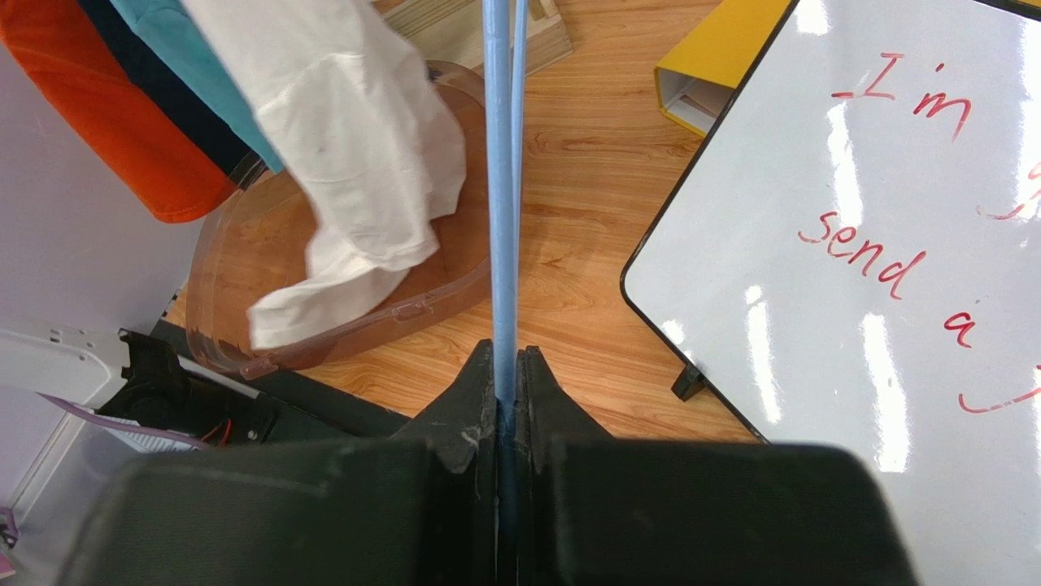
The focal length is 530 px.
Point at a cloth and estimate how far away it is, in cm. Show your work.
Location: (49, 35)
Endpoints: (76, 131), (132, 83)
Size in pixels = sqrt((132 - 76)^2 + (131 - 83)^2) = 74 px
True size ≈ 7.5 cm
Distance from the camera = focal length * true size / size in pixels = 530 * 7.5 / 74 = 53.7 cm
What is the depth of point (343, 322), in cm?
52.6
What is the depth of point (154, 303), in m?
0.864
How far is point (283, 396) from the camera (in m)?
0.642
